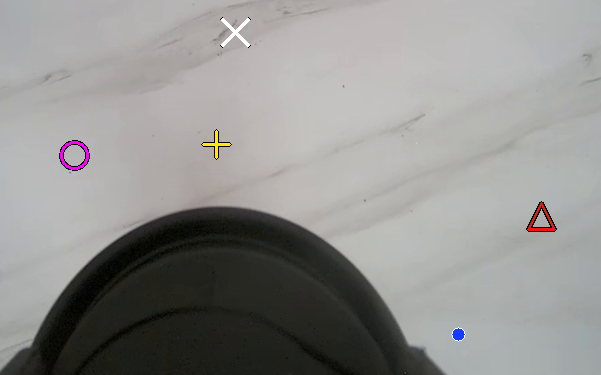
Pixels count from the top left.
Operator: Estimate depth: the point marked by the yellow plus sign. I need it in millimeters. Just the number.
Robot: 277
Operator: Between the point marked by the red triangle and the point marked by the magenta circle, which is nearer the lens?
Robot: point marked by the magenta circle
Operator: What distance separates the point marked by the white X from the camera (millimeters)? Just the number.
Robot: 287
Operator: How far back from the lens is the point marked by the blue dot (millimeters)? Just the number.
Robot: 288
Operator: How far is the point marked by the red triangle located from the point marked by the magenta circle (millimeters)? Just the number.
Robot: 280
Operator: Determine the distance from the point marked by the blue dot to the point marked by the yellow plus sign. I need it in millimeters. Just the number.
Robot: 168
